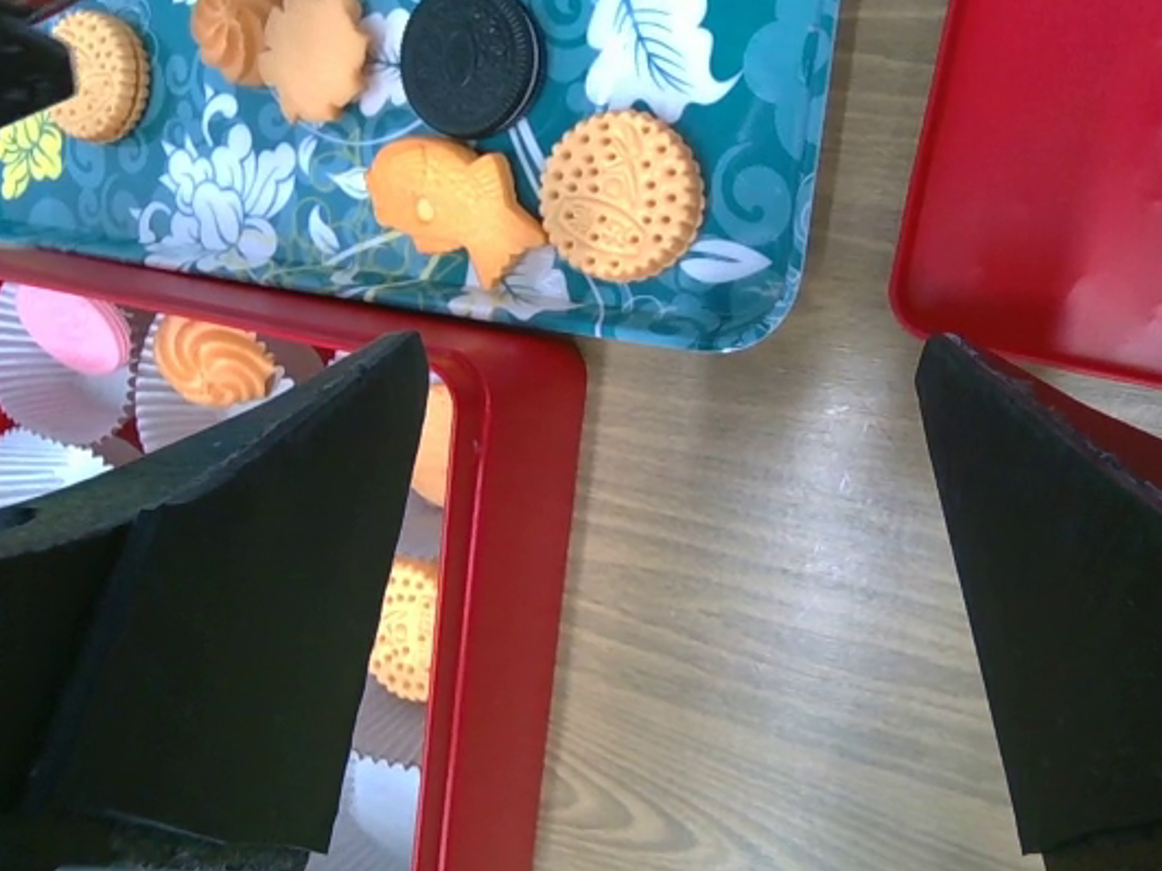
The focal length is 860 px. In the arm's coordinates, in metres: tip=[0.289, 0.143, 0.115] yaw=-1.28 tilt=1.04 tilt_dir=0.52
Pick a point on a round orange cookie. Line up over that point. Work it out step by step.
Round orange cookie: pixel (624, 189)
Going straight down, the gripper lands at: (794, 447)
Gap right in the image ≈ -0.039 m
Gap up in the image ≈ 0.071 m
Image right, in the arm's axes = (cos(yaw), sin(yaw)) = (cos(-1.28), sin(-1.28)) = (0.287, -0.958)
Image up, in the arm's axes = (-sin(yaw), cos(yaw)) = (0.958, 0.287)
Move = gap right · image right + gap up · image up = -0.039 · (0.287, -0.958) + 0.071 · (0.958, 0.287) = (0.057, 0.058) m
Target = tip + move = (0.289, 0.143) + (0.057, 0.058) = (0.346, 0.201) m
Distance to move = √(0.057² + 0.058²) = 0.081 m
Lined up already (within 0.02 m)? 0.081 ≥ 0.02, so no
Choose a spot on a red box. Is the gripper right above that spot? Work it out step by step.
Red box: pixel (517, 386)
Going straight down, the gripper lands at: (794, 447)
Gap right in the image ≈ -0.064 m
Gap up in the image ≈ 0.017 m
Image right, in the arm's axes = (cos(yaw), sin(yaw)) = (cos(-1.28), sin(-1.28)) = (0.287, -0.958)
Image up, in the arm's axes = (-sin(yaw), cos(yaw)) = (0.958, 0.287)
Move = gap right · image right + gap up · image up = -0.064 · (0.287, -0.958) + 0.017 · (0.958, 0.287) = (-0.002, 0.066) m
Target = tip + move = (0.289, 0.143) + (-0.002, 0.066) = (0.287, 0.209) m
Distance to move = √((-0.002)² + 0.066²) = 0.066 m
Lined up (within 0.02 m)? 0.066 ≥ 0.02, so no
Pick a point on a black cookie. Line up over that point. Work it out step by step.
Black cookie: pixel (473, 51)
Going straight down, the gripper lands at: (794, 447)
Gap right in the image ≈ -0.083 m
Gap up in the image ≈ 0.116 m
Image right, in the arm's axes = (cos(yaw), sin(yaw)) = (cos(-1.28), sin(-1.28)) = (0.287, -0.958)
Image up, in the arm's axes = (-sin(yaw), cos(yaw)) = (0.958, 0.287)
Move = gap right · image right + gap up · image up = -0.083 · (0.287, -0.958) + 0.116 · (0.958, 0.287) = (0.087, 0.113) m
Target = tip + move = (0.289, 0.143) + (0.087, 0.113) = (0.376, 0.256) m
Distance to move = √(0.087² + 0.113²) = 0.143 m
Lined up already (within 0.02 m)? 0.143 ≥ 0.02, so no
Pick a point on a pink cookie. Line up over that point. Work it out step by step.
Pink cookie: pixel (79, 331)
Going straight down, the gripper lands at: (794, 447)
Gap right in the image ≈ -0.267 m
Gap up in the image ≈ 0.046 m
Image right, in the arm's axes = (cos(yaw), sin(yaw)) = (cos(-1.28), sin(-1.28)) = (0.287, -0.958)
Image up, in the arm's axes = (-sin(yaw), cos(yaw)) = (0.958, 0.287)
Move = gap right · image right + gap up · image up = -0.267 · (0.287, -0.958) + 0.046 · (0.958, 0.287) = (-0.033, 0.269) m
Target = tip + move = (0.289, 0.143) + (-0.033, 0.269) = (0.256, 0.412) m
Distance to move = √((-0.033)² + 0.269²) = 0.271 m
Lined up already (within 0.02 m)? 0.271 ≥ 0.02, so no
